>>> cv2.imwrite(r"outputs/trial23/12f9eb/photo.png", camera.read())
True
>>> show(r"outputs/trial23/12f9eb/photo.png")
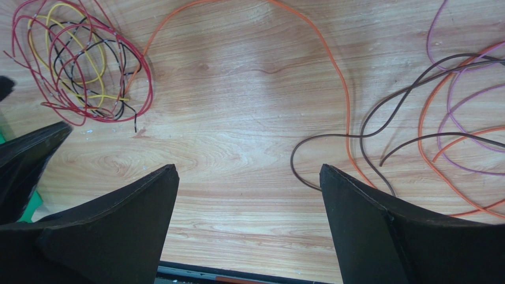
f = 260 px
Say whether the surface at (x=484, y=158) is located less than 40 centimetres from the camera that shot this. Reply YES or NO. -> YES
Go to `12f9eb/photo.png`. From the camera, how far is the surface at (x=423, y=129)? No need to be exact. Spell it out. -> nineteen centimetres
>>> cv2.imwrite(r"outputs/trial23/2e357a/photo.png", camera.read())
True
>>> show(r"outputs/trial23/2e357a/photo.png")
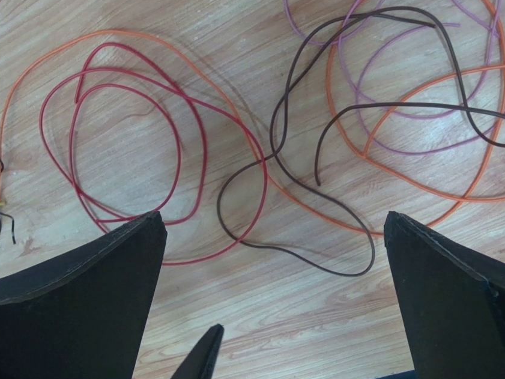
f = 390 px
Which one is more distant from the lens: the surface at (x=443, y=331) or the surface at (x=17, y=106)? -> the surface at (x=17, y=106)
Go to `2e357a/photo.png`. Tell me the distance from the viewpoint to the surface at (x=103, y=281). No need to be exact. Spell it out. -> ten centimetres
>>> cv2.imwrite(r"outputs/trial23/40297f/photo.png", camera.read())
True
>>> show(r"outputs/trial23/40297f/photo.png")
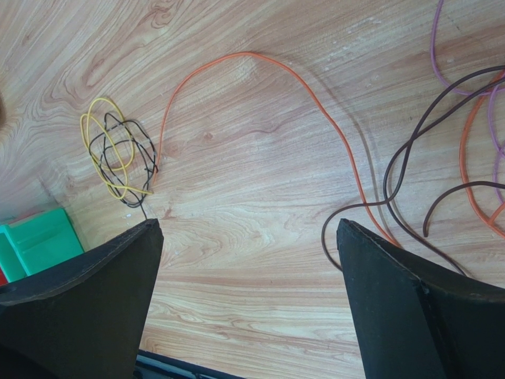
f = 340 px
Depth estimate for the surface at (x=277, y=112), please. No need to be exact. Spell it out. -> twenty-three centimetres
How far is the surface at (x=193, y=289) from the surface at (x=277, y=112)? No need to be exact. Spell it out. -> twenty-three centimetres
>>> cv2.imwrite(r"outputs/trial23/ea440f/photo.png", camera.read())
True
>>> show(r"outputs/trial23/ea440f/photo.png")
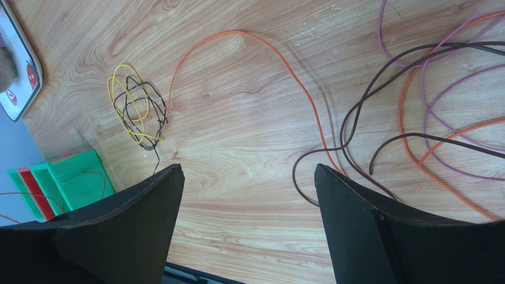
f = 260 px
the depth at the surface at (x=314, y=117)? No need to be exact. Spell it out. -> twenty-one centimetres
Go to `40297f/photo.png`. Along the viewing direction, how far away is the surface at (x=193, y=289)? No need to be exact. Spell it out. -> thirty-seven centimetres
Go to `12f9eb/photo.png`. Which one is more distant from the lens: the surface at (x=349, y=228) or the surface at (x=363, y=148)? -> the surface at (x=363, y=148)
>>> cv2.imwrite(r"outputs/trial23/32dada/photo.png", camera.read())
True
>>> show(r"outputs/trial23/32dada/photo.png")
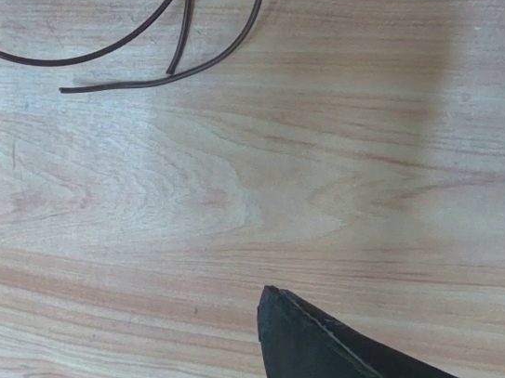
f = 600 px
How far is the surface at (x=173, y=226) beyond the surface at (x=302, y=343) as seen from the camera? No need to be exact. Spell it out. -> nine centimetres
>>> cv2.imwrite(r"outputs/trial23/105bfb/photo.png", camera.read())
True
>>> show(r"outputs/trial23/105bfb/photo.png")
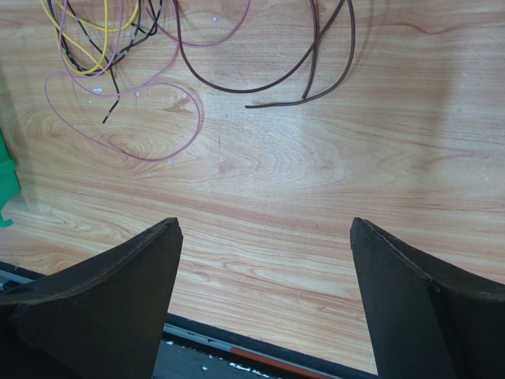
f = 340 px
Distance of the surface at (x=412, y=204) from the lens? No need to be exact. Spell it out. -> twenty centimetres
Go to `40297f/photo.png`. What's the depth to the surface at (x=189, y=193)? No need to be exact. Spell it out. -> thirty-two centimetres
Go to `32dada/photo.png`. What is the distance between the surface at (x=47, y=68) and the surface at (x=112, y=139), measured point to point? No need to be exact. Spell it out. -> three centimetres
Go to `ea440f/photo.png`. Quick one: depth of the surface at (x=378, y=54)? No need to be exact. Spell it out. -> seventeen centimetres
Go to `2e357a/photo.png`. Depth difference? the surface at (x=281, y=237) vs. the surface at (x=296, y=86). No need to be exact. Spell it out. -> four centimetres
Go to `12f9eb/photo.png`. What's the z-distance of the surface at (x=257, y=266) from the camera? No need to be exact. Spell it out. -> thirty-two centimetres
